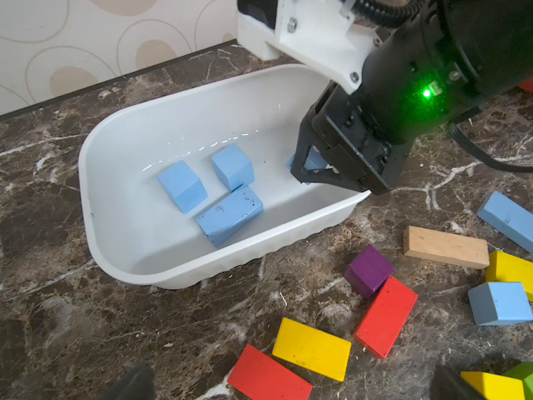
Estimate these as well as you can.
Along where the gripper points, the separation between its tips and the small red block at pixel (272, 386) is 7.3 cm.
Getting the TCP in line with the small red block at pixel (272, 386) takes 1.6 cm left and 11.1 cm down.
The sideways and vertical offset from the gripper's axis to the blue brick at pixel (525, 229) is 23.0 cm right and 4.1 cm down.
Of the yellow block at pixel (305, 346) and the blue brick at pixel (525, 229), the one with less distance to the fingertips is the yellow block.
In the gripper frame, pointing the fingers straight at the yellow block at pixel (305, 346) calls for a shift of 1.0 cm right and 9.6 cm down.
